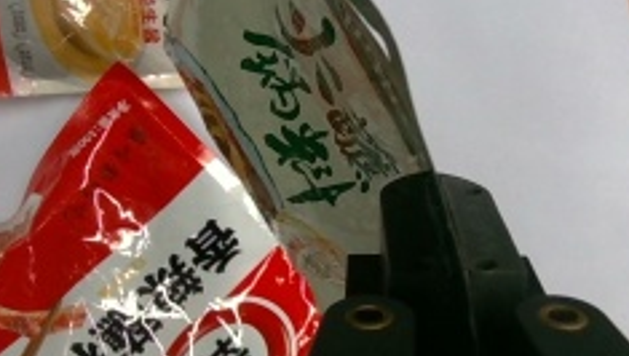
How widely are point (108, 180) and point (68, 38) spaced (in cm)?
7.3

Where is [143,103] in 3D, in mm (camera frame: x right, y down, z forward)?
(-84, -37, 302)

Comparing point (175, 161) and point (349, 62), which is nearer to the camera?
point (349, 62)

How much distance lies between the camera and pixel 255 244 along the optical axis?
32.2cm

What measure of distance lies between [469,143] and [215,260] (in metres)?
0.173

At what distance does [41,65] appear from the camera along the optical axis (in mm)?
297

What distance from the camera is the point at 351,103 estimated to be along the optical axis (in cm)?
12.8

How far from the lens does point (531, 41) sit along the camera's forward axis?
38.6 cm

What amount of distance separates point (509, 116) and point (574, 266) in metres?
0.110

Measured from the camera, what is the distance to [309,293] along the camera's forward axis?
324 mm

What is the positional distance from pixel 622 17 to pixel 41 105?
38.7 centimetres

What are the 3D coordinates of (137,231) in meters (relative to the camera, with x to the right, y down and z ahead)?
(-0.085, 0.026, 0.296)

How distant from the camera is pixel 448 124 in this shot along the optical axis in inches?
14.31

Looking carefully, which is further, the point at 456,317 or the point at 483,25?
the point at 483,25

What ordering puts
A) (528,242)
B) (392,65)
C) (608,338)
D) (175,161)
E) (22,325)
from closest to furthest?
(608,338) → (392,65) → (22,325) → (175,161) → (528,242)

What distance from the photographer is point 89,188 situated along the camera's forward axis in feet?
0.937

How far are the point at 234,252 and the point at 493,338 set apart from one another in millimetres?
252

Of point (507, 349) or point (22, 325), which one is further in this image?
point (22, 325)

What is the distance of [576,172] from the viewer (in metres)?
0.384

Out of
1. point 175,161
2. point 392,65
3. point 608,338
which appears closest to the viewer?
point 608,338

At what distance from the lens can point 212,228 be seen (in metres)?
0.311

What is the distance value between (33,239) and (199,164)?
83 millimetres

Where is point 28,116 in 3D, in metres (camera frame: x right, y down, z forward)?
(-0.141, -0.030, 0.305)
